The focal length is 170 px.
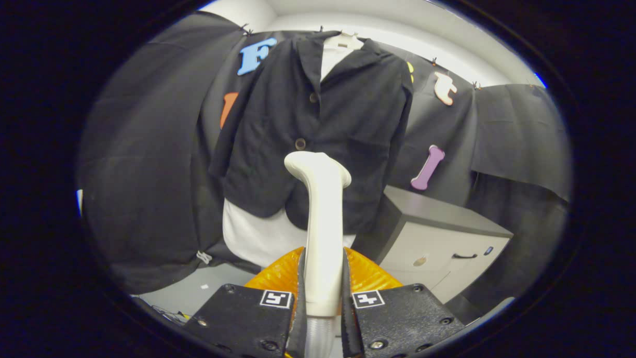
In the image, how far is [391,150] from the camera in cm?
36.0

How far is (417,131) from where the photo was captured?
759 millimetres

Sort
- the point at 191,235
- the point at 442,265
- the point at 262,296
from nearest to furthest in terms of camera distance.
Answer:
the point at 262,296
the point at 442,265
the point at 191,235

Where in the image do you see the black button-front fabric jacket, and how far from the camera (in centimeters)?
[280,121], 33.7 centimeters

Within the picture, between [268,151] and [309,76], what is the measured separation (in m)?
0.22

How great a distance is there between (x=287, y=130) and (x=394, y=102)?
25.7 centimetres

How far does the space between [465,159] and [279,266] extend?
1160 mm

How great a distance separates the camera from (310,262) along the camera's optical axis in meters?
0.11

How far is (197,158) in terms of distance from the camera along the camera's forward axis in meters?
0.75

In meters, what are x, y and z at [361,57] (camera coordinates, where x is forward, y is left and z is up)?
(0.299, -0.103, 0.351)

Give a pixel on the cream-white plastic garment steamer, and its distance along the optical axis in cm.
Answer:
[322,225], 12.5 cm

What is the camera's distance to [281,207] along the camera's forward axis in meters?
0.34

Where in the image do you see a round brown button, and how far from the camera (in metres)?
(300,144), 0.334 metres

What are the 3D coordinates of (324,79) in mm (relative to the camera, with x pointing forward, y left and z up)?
(311, -12, 255)

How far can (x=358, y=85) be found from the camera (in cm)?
31.5

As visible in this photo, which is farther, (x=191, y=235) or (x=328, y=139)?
(x=191, y=235)

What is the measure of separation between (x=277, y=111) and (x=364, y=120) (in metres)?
0.19

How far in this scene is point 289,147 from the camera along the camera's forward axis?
1.113 ft

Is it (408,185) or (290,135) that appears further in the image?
(408,185)

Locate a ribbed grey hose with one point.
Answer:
[318, 340]

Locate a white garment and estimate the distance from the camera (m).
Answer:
(259, 236), 0.361 m

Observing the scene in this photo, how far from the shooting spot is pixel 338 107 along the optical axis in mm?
323
